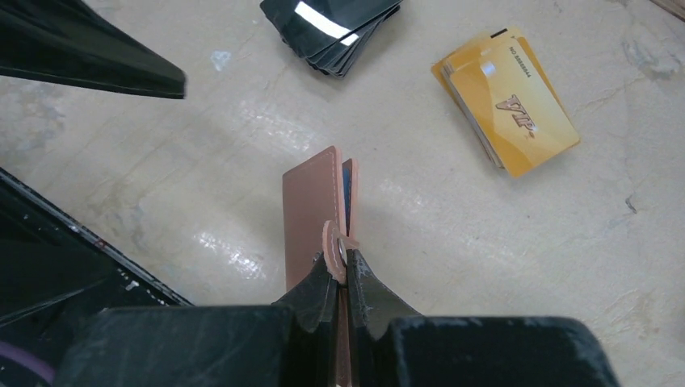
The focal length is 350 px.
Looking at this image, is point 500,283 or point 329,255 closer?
point 329,255

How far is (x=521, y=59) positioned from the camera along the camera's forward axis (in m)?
0.243

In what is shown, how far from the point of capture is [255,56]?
0.939 feet

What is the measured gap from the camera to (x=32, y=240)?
11.25 inches

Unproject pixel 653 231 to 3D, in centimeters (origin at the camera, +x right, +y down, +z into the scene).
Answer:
(22.9, 2.5, 26.1)

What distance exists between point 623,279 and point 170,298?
13.92 inches

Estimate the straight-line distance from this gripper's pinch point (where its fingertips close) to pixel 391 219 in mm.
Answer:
132

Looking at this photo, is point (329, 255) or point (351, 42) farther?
point (351, 42)

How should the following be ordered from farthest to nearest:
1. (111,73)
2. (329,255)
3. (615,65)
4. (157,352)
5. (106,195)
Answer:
(106,195)
(615,65)
(329,255)
(111,73)
(157,352)

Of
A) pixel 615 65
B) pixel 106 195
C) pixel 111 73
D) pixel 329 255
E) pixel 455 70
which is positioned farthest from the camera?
pixel 106 195

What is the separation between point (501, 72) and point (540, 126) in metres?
0.047

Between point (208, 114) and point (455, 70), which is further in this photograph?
point (208, 114)

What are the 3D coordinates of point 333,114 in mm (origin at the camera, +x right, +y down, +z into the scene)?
(-13, -67, 280)

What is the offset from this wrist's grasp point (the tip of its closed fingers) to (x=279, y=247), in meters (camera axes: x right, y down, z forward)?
(-0.054, 0.013, 0.131)

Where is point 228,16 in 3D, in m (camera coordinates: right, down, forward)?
(-0.100, -0.151, 0.289)

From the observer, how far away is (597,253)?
264mm

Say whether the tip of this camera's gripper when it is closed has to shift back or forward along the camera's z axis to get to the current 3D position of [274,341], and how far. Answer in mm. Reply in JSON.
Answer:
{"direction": "back", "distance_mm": 116}

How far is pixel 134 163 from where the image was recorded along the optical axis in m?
0.290

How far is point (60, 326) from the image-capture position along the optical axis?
28.3 centimetres

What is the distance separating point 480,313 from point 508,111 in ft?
0.496

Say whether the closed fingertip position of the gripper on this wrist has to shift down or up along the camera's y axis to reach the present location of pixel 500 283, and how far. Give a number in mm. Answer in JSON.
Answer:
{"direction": "down", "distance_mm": 39}

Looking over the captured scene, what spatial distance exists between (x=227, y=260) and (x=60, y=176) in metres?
0.163

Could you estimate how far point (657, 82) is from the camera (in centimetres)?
26.5

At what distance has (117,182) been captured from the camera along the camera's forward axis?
29.0cm

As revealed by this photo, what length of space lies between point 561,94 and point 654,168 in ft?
0.292

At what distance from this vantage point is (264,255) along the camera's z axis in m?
0.280
